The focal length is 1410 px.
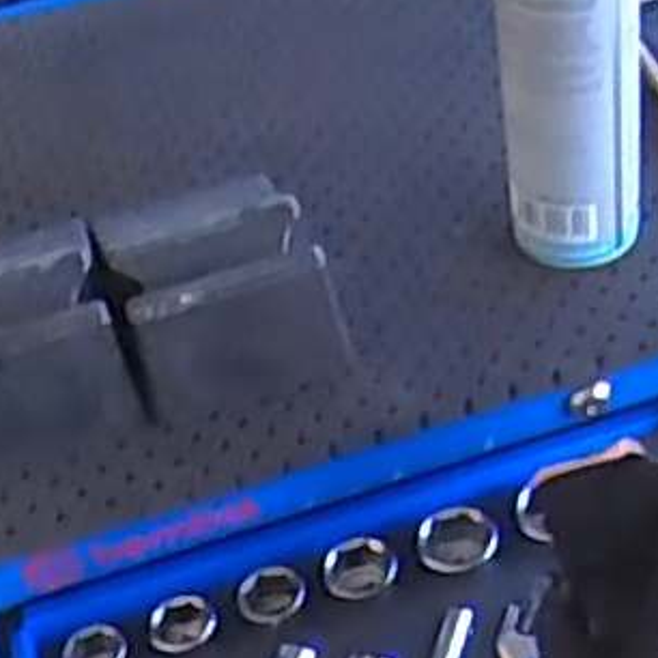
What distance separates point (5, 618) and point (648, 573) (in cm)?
30.6

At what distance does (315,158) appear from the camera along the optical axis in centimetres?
80.7

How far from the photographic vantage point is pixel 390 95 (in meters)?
0.841

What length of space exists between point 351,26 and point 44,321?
352 mm

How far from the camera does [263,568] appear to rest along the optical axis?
0.681 m

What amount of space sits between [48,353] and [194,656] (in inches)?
6.09

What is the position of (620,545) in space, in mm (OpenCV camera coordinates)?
(118, 87, 557)

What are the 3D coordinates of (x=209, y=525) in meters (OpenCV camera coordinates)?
(-0.055, 0.091, 0.653)

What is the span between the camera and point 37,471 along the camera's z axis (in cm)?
64.6

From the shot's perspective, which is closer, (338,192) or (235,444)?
(235,444)

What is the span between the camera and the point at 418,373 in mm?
664

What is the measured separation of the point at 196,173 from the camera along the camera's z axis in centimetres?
80.6

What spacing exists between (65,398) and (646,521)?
0.866 feet

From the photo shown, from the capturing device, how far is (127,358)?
2.096ft

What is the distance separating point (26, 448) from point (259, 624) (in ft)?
0.437

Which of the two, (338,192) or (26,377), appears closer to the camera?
(26,377)

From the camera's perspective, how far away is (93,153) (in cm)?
82.2

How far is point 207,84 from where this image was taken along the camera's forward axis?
2.825 ft

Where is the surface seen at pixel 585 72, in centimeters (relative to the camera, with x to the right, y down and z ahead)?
(11.4, -11.3, 62.5)

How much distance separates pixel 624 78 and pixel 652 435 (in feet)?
0.592
